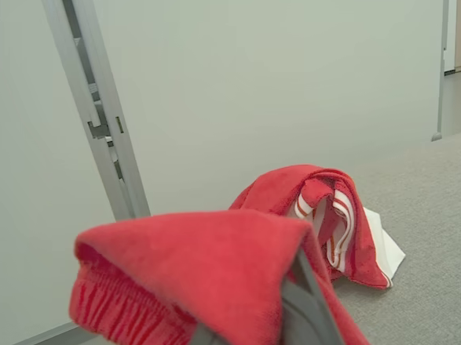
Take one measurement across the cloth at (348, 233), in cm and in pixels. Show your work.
Physical span ≈ 17.1 cm
Endpoints: (263, 174), (396, 266)
Span in the image = √((396 − 263)² + (266 − 174)²) = 162 px
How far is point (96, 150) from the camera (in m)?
0.796
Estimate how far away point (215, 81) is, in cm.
86.1
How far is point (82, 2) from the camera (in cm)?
71.1
